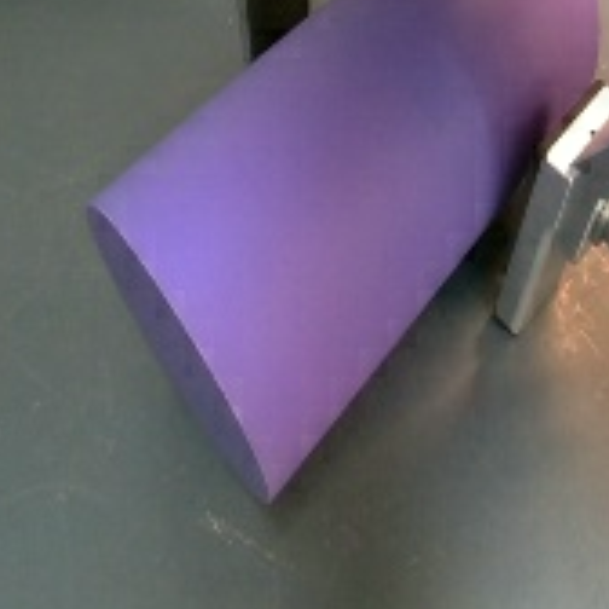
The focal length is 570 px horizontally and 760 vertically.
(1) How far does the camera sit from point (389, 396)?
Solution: About 12.3 cm from the camera.
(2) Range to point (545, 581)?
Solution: 10.4 cm.
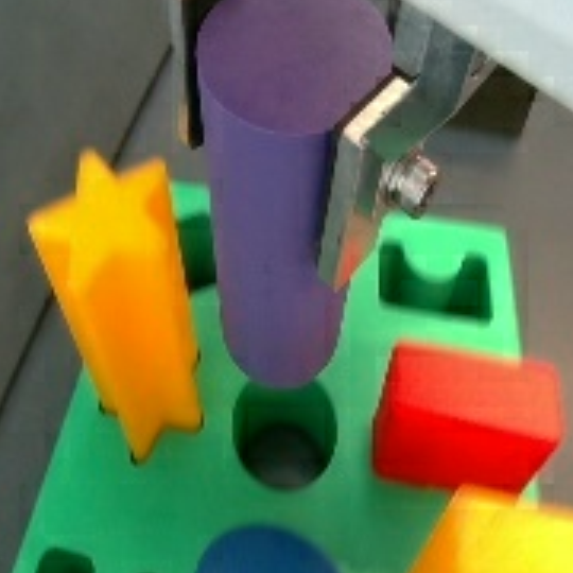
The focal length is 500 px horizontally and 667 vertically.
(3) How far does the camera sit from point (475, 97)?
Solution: About 42.0 cm from the camera.
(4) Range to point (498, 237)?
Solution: 31.3 cm.
